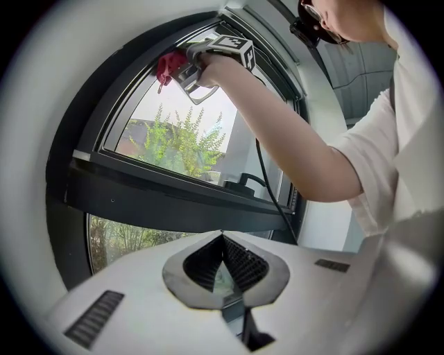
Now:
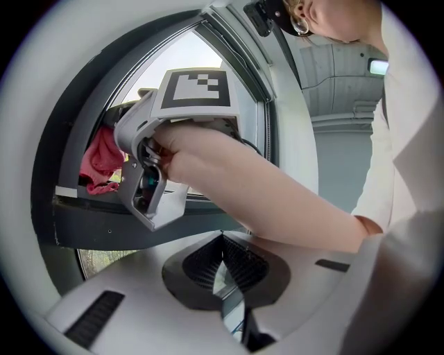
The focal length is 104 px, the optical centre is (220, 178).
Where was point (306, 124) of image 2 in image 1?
[340, 123]
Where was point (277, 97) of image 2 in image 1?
[307, 95]
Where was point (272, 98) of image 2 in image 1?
[301, 96]
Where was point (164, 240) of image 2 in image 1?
[167, 224]
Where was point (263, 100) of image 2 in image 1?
[293, 98]
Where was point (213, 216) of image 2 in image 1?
[227, 210]
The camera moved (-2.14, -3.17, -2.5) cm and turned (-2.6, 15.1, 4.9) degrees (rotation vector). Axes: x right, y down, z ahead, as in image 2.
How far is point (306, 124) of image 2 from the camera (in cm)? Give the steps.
Match in image 1: (340, 123)
Lens distortion: too large to triangulate
Depth by eye ≈ 49.9 cm
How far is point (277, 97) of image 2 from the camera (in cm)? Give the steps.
Match in image 1: (307, 95)
Lens distortion: too large to triangulate
Depth by eye ≈ 64.6 cm
